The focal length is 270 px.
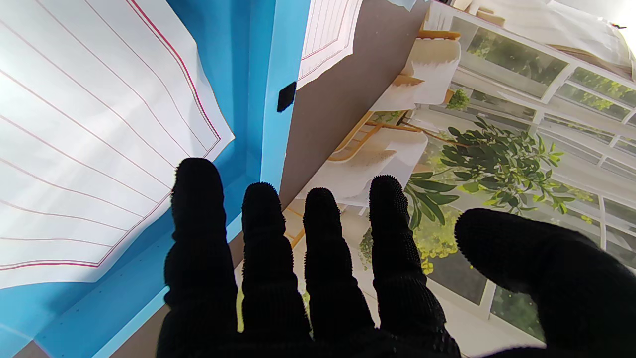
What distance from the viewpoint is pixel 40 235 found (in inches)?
6.31

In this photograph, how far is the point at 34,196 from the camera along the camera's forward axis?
0.146m

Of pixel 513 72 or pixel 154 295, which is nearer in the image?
pixel 154 295

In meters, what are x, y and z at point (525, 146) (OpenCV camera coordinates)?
(0.529, -0.079, 0.712)

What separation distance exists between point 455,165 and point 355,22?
0.421m

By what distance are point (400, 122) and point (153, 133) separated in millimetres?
661

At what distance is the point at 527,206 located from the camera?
1.949ft

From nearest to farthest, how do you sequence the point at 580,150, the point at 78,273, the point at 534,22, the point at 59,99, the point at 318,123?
the point at 59,99 → the point at 78,273 → the point at 318,123 → the point at 580,150 → the point at 534,22

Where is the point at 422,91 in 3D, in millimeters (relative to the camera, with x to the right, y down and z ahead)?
(306, -266, 848)

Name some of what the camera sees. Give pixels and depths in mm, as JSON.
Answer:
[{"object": "red-bordered sheet", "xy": [75, 149], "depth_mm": 154}, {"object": "box wall", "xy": [273, 74], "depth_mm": 214}]

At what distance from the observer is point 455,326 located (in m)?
0.491

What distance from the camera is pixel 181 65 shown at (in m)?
0.186

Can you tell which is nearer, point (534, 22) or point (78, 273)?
point (78, 273)

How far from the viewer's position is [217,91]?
0.781 ft

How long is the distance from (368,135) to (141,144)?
1.930 ft

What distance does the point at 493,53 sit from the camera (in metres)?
0.841

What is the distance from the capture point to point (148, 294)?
226 millimetres

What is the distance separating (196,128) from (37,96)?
113mm
